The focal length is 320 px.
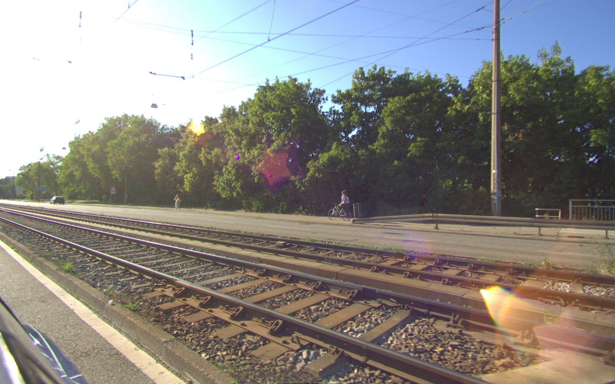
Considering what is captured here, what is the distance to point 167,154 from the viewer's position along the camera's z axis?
4712cm

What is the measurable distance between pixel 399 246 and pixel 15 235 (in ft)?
57.4

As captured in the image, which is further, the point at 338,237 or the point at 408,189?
the point at 408,189

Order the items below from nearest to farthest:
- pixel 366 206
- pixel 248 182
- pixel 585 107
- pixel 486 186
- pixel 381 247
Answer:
pixel 381 247 → pixel 585 107 → pixel 486 186 → pixel 366 206 → pixel 248 182

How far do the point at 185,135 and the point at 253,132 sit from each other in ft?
91.6

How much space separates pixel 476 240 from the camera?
42.7ft

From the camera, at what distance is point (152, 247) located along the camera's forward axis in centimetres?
1034

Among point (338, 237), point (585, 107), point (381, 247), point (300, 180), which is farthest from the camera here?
point (300, 180)

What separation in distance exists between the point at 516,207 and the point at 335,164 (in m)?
10.9

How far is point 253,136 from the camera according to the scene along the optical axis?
3028 cm

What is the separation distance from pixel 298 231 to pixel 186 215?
2215cm

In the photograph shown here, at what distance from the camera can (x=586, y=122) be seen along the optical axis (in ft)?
59.6

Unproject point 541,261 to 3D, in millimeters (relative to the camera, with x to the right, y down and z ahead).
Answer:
(5868, 1689, 7845)

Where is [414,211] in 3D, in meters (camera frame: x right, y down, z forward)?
(7.14, 1.25, 20.45)

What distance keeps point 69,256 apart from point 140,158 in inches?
1860

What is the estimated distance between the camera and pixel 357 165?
21.9 m

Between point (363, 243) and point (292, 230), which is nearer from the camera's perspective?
point (363, 243)

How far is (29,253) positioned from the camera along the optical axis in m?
9.20

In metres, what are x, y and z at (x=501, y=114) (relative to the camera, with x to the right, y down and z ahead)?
(10.72, -4.03, 17.28)

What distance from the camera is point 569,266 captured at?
731 cm

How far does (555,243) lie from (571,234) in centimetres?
236

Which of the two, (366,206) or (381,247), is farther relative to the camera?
(366,206)

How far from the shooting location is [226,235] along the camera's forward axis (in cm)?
1447
